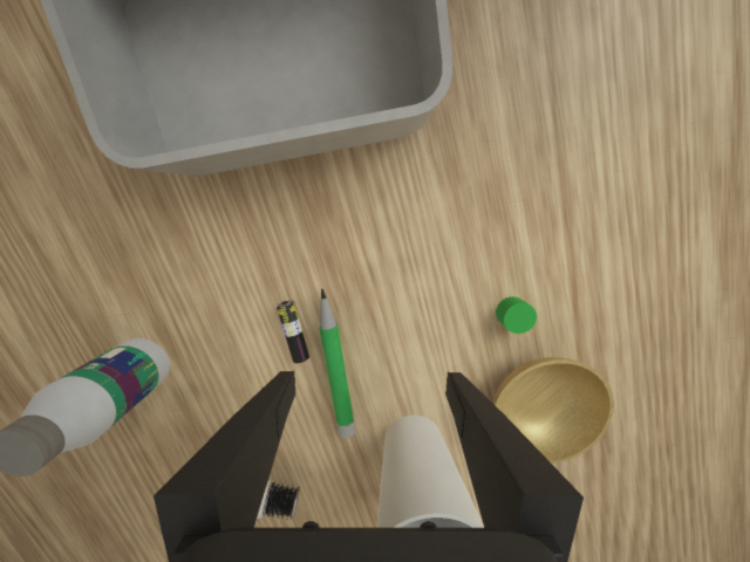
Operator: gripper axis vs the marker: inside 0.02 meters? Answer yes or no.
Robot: no
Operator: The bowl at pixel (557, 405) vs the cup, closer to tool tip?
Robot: the cup
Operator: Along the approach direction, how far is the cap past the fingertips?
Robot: 0.063 meters
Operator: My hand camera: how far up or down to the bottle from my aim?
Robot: down by 0.017 meters
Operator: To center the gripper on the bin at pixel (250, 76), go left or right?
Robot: left
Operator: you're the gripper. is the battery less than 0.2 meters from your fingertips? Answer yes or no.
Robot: yes
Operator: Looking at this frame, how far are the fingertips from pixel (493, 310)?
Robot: 0.130 meters
